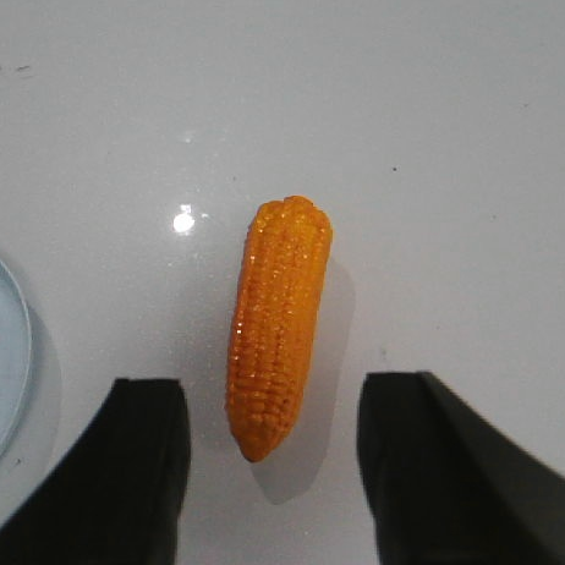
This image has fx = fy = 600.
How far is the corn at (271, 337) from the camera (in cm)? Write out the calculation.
Physical span ≈ 13.7 cm
Edges: (251, 460), (296, 196)
Span in the image = √((296 − 251)² + (460 − 196)²) = 268 px
Distance from the camera = focal length × physical span / span in the image = 600 × 13.7 / 268 = 30.7 cm
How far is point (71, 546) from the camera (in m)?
0.074
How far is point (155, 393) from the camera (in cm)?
10.4
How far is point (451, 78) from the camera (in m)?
0.397
